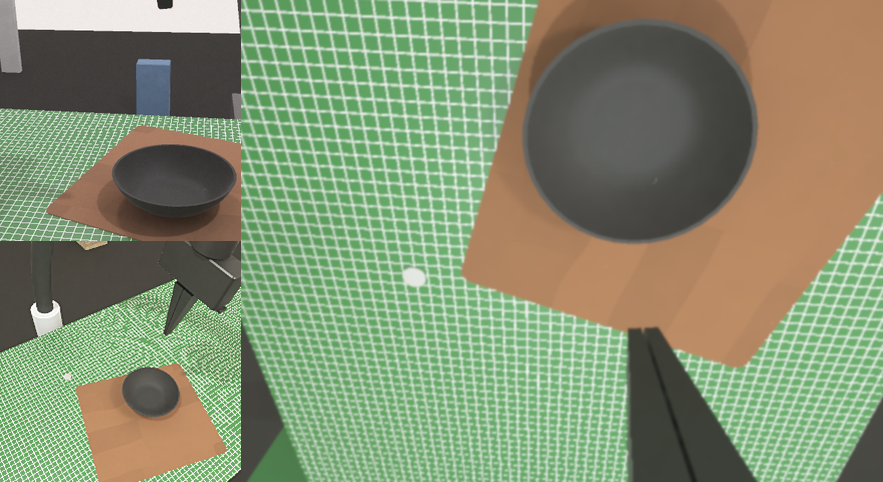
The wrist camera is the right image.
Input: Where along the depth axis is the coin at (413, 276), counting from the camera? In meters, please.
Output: The depth is 0.423 m.
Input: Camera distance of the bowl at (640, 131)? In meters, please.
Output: About 0.338 m from the camera.
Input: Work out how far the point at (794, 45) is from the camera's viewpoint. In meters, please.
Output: Estimated at 0.305 m.
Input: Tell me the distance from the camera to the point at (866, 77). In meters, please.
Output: Close to 0.311 m.
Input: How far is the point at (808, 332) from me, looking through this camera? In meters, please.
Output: Roughly 0.421 m from the viewpoint.
